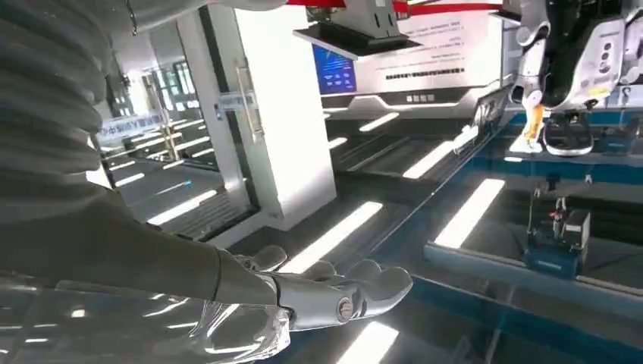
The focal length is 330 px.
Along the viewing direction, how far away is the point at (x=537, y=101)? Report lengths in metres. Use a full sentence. The camera sees the point at (x=537, y=101) at a depth of 1.575 metres.
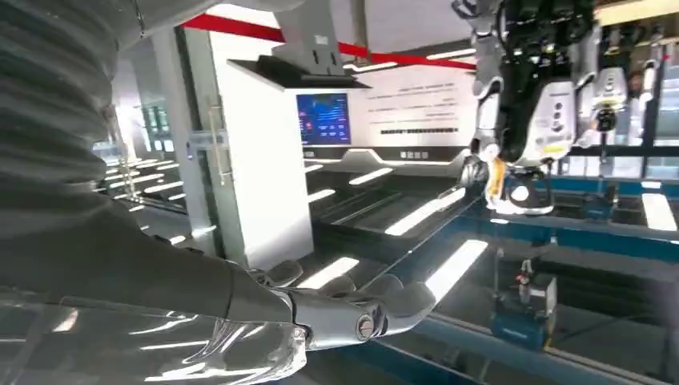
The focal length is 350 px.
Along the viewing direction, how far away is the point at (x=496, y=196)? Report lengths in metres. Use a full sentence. The camera sees the point at (x=496, y=196) at a depth of 1.816 metres.
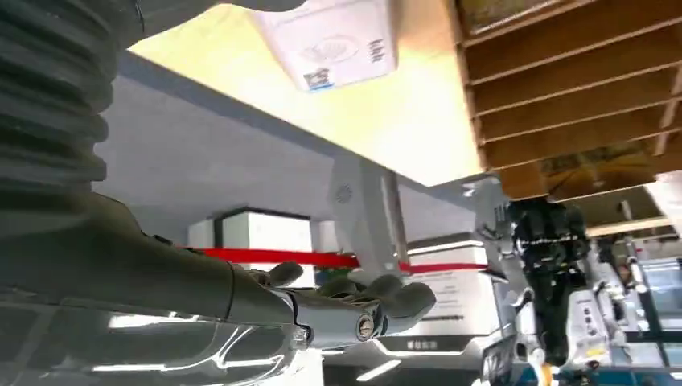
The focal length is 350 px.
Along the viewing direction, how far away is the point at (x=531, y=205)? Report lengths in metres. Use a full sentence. The camera sees the point at (x=531, y=205) at a depth of 2.021 metres.
